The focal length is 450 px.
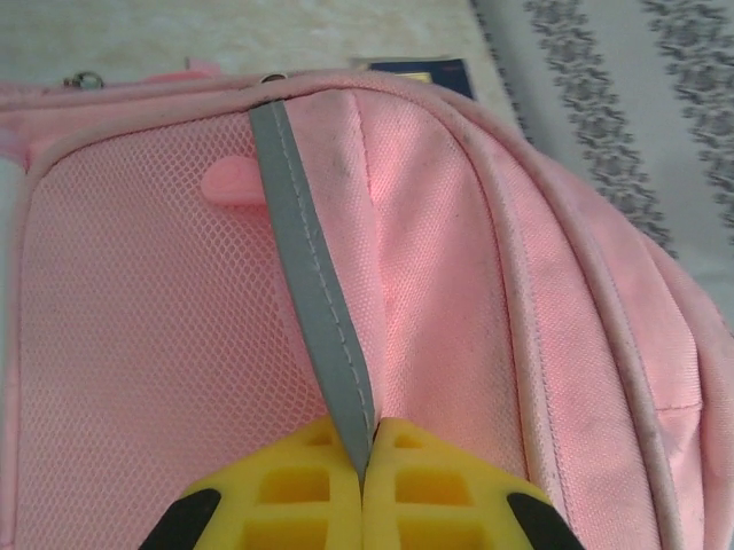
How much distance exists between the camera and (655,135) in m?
0.609

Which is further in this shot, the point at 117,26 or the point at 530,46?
the point at 530,46

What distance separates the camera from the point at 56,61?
30.7 cm

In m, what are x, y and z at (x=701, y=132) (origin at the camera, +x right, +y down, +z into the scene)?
(0.439, -0.188, 0.573)

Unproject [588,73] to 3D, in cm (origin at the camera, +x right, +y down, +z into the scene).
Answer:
(32.9, -29.4, 64.1)

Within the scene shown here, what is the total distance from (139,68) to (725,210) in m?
0.692

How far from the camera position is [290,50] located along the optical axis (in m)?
0.432

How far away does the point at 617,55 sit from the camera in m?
0.608

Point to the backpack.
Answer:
[482, 288]

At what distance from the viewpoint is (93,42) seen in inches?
12.78

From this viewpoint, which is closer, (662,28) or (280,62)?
(280,62)

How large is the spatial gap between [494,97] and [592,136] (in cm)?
16.5

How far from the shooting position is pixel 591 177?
686 mm

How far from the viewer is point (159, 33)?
0.357 m

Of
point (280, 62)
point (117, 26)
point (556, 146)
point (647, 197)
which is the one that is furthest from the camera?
point (556, 146)

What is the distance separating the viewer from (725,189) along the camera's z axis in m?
0.574

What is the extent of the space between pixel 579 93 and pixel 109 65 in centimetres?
61.7

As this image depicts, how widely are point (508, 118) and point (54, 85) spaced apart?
552mm
